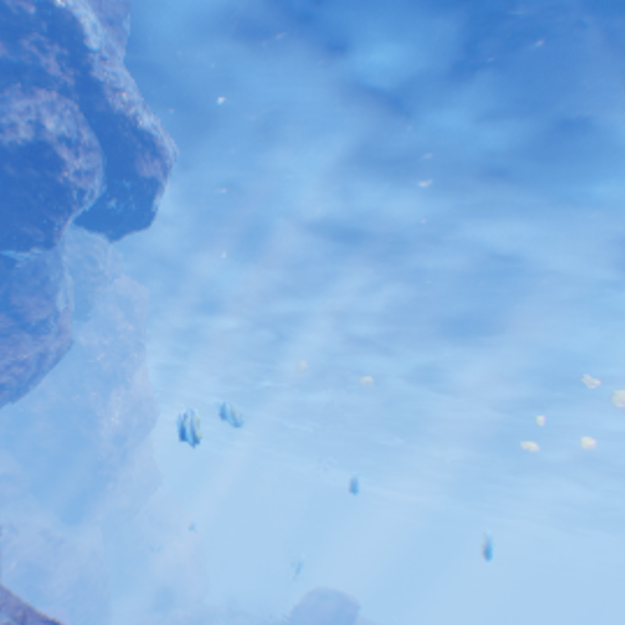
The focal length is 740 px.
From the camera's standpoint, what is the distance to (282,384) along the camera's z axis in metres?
37.0

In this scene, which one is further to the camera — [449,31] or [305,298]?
[305,298]

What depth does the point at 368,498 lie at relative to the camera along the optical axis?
2724 inches

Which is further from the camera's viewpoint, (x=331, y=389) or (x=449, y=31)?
(x=331, y=389)

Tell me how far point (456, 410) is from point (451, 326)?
10.1m

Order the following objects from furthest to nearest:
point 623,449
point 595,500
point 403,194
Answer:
point 595,500 → point 623,449 → point 403,194

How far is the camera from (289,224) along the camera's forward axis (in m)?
20.4

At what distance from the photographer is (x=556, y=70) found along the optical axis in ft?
44.1

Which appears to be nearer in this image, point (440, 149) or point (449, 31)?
point (449, 31)

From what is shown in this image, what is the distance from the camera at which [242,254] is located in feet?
75.3

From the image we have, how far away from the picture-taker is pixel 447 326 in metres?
25.1

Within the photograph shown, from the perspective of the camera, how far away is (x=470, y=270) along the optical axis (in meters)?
21.0

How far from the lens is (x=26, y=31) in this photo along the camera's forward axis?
1050 centimetres

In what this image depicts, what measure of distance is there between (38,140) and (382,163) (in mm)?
8363

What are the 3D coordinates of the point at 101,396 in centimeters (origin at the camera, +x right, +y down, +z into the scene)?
(-777, 308, 2607)

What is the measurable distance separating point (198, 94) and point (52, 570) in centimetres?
1663

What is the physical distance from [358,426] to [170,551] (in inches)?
492

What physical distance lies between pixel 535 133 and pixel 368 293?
9483 mm

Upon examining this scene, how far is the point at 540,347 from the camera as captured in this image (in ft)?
82.3

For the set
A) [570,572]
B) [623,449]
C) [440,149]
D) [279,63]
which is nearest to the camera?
[279,63]

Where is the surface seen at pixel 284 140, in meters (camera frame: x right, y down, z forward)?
(-0.75, -3.69, 16.68)

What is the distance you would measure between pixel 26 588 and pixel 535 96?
20.5 m

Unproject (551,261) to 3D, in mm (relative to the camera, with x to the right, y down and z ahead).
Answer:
(5457, -1134, 19632)
